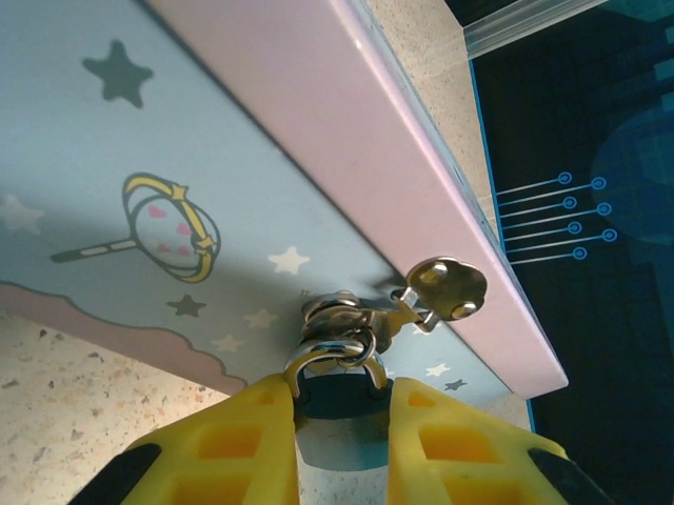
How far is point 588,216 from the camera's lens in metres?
0.57

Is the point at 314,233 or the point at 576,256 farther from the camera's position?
the point at 576,256

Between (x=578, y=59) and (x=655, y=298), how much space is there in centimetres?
35.1

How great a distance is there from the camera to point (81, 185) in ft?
0.21

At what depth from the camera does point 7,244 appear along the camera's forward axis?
71mm

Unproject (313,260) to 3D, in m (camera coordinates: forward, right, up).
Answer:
(0.078, -0.004, -0.002)

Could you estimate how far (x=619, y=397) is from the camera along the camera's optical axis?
1.760 ft

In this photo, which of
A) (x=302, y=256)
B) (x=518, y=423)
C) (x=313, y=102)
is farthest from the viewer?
(x=518, y=423)

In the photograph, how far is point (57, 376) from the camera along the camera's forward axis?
0.361 ft

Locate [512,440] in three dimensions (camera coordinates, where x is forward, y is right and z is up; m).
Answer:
(0.064, 0.028, -0.030)

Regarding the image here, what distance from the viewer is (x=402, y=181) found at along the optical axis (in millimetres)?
65

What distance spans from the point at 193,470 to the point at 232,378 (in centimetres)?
5.8

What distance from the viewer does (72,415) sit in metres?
0.11

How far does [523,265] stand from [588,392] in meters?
0.19

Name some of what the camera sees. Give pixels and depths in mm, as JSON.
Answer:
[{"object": "hasp", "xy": [441, 289], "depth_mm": 81}, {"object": "padlock", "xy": [335, 391], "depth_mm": 86}, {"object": "tin", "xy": [157, 159], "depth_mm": 61}]

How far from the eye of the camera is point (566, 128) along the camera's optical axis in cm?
59.3

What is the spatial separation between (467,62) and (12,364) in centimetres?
64.7

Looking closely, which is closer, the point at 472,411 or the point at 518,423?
the point at 472,411
